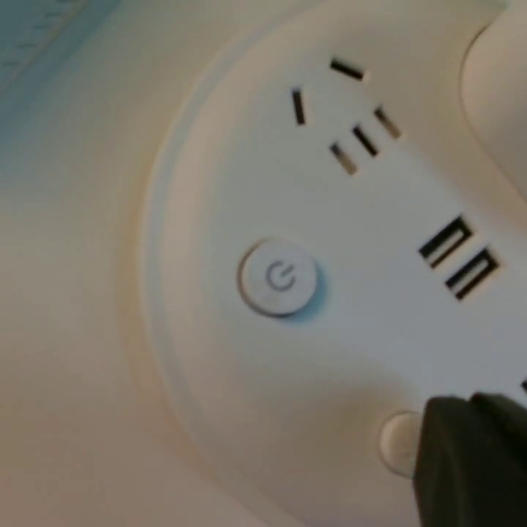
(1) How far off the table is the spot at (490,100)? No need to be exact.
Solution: 4 centimetres
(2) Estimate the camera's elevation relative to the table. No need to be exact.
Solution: 16 centimetres
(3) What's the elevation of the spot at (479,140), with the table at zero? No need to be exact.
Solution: 3 centimetres
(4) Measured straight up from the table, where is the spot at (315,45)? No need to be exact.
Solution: 3 centimetres
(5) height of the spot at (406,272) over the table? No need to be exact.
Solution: 3 centimetres
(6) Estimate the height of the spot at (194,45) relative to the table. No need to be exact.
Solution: 0 centimetres
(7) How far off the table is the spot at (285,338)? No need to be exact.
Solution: 3 centimetres
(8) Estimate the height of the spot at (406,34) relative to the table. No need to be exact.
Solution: 3 centimetres
